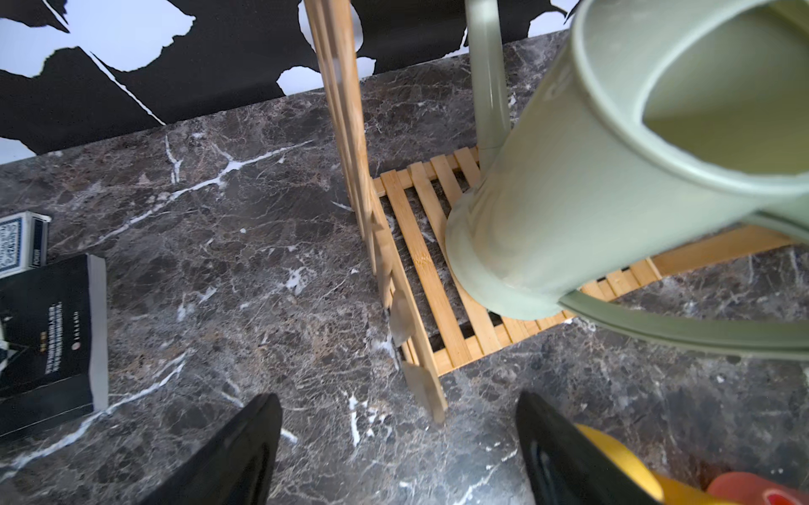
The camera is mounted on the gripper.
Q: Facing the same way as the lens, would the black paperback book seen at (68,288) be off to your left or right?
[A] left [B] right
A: A
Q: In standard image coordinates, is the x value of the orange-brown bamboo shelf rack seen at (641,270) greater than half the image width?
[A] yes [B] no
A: A
